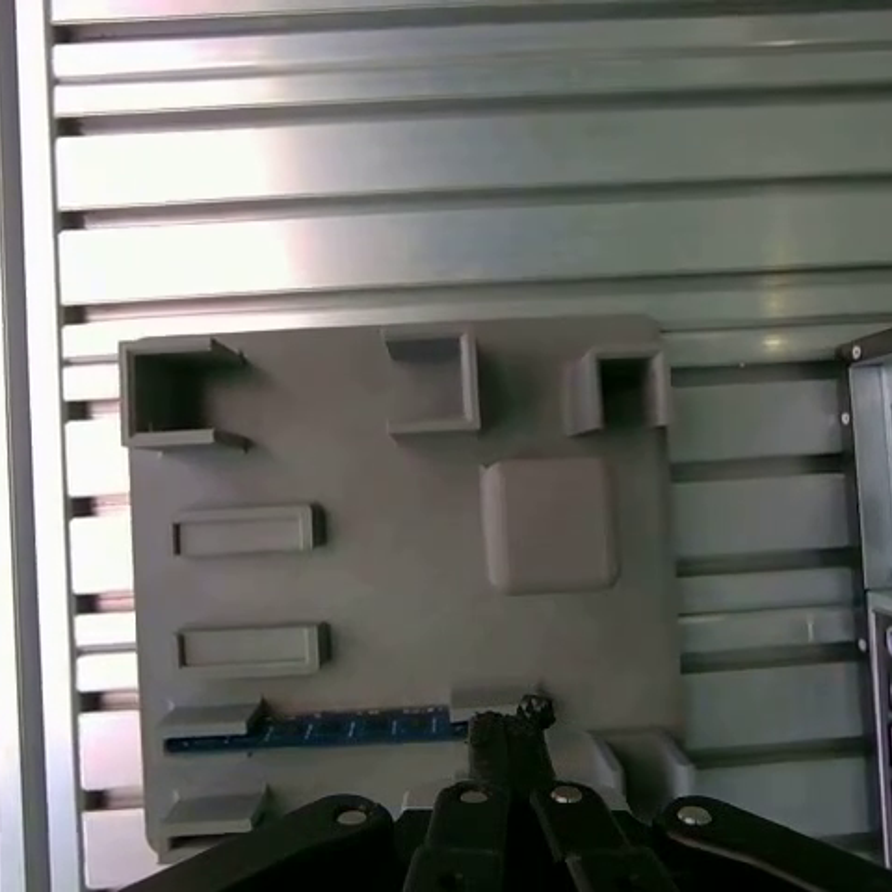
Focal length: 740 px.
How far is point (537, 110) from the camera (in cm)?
31.0
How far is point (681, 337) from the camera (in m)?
0.309
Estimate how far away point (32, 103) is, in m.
0.306
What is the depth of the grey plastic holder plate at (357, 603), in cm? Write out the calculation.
Real size: about 21.5 cm
Edges: (139, 595), (671, 570)
Apparent size = sqrt((671 - 139)^2 + (595 - 570)^2) = 533 px
Depth = focal length * real size / apparent size = 740 * 21.5 / 533 = 29.8 cm
